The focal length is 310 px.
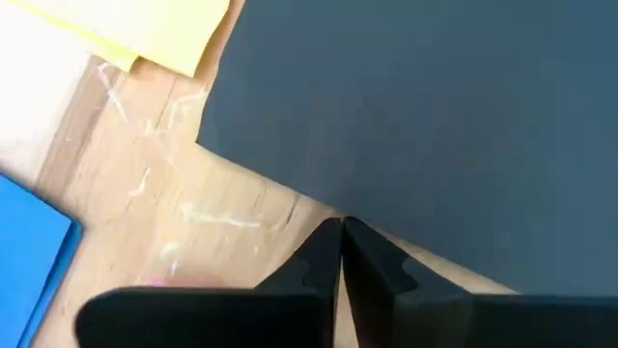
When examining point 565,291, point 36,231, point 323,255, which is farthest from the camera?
point 36,231

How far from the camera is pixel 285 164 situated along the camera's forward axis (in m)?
0.11

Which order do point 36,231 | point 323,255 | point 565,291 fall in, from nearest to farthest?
point 323,255
point 565,291
point 36,231

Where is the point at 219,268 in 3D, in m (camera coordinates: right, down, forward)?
(-0.033, 0.033, 0.112)

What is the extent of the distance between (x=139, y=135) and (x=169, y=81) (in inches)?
0.92

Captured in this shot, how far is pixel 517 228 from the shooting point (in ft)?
0.34

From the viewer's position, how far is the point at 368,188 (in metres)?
0.11

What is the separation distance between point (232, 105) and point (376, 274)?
0.255ft

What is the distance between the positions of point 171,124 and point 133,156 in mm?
19

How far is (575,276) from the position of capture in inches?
3.92

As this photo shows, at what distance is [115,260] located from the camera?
11.9 cm

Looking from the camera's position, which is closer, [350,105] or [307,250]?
[307,250]

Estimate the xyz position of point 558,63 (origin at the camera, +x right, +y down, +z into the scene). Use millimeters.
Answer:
(80, -37, 100)

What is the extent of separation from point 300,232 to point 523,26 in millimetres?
101

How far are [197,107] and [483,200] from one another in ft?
0.35

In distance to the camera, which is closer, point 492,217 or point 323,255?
point 323,255

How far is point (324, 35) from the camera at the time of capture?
0.359 feet

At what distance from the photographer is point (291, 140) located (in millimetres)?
111

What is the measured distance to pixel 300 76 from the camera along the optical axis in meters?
0.11

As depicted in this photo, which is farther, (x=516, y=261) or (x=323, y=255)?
(x=516, y=261)

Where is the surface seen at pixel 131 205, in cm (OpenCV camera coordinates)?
(-6.8, 1.1, 11.8)

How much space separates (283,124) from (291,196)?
26 millimetres

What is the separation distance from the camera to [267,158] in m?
0.11
